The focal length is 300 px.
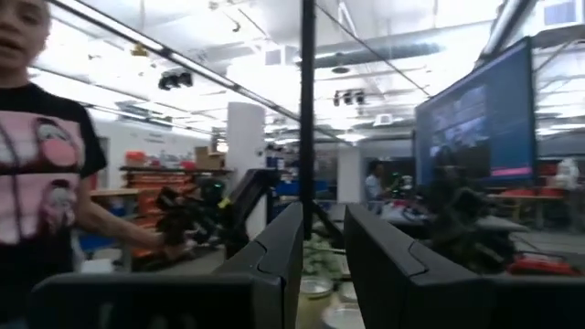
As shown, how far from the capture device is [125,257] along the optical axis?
10.111ft

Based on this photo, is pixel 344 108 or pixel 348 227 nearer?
pixel 348 227

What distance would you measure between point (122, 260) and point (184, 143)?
81.20 inches

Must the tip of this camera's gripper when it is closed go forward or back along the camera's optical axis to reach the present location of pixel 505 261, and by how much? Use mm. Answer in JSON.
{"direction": "forward", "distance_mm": 383}

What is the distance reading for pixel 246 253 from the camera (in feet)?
0.223

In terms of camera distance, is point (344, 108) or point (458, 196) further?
point (344, 108)

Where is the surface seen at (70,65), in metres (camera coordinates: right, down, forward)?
(-2.774, -1.250, 3.612)

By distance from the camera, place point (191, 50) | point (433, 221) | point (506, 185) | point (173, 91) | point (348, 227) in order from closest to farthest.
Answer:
point (348, 227) → point (433, 221) → point (506, 185) → point (191, 50) → point (173, 91)

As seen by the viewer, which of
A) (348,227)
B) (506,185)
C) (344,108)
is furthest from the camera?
(344,108)

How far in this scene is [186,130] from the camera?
183.78 inches

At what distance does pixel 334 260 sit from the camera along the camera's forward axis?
0.713 m

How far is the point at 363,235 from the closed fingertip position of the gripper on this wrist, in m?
0.025

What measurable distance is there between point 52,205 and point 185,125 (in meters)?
4.318

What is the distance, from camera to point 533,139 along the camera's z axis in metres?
0.817

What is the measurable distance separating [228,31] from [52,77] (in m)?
2.418

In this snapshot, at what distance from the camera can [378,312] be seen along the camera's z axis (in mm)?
76

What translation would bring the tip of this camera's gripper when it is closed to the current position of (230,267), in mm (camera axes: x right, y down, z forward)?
(-24, 2, -49)

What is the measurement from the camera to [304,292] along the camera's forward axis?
403 mm

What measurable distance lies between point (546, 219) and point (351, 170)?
3.106 m

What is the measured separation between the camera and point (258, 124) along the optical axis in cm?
446.0

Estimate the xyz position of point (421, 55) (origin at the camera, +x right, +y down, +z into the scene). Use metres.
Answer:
(1.380, -1.229, 3.249)

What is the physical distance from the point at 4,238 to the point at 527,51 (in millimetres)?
1301

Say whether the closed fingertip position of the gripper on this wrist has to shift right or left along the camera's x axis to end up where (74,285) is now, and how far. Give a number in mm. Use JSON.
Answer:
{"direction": "left", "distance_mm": 37}

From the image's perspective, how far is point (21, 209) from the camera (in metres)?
0.549

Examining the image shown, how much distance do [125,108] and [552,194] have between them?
665.5 centimetres

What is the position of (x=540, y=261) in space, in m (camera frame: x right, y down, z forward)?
(2.305, 0.896, 2.774)

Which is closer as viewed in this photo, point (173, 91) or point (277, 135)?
point (173, 91)
